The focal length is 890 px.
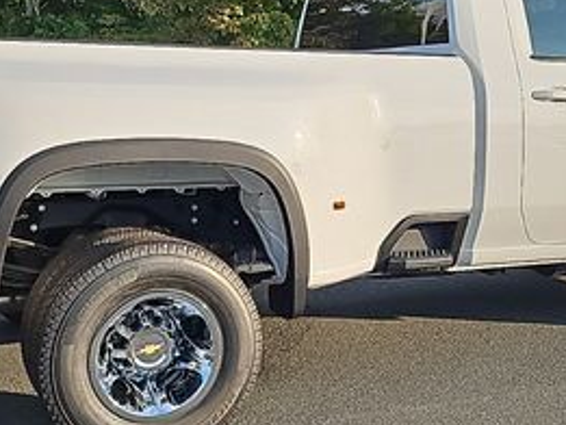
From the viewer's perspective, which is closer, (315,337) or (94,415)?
(94,415)

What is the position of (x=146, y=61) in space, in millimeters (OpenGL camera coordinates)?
(-499, 553, -3270)

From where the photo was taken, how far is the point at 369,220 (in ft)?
12.1

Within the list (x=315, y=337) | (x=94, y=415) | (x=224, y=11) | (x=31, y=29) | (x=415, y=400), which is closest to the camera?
(x=94, y=415)

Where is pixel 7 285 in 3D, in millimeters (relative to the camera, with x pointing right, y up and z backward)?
(-1131, -297, -3719)

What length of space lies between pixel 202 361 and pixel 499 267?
1.51m

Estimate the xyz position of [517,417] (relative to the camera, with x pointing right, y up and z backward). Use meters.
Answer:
(0.98, -0.86, -3.73)

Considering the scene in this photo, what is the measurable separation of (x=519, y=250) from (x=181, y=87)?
5.86 feet

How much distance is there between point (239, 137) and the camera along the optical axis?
3328mm

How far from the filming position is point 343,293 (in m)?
5.65

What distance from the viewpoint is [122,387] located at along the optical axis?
341cm

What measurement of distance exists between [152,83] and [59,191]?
20.8 inches

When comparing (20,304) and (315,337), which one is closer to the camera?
(20,304)

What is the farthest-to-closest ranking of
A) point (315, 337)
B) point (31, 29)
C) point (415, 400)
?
point (31, 29) > point (315, 337) > point (415, 400)

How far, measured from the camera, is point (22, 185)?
3.08 metres

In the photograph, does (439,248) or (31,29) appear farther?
(31,29)

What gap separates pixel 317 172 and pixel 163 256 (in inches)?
26.9

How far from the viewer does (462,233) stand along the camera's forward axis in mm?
3948

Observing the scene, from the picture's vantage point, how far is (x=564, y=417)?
3.72m

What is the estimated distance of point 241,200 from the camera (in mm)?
3681

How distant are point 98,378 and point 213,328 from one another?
462mm

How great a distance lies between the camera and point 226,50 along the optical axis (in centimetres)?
344

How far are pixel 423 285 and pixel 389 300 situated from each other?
464 millimetres
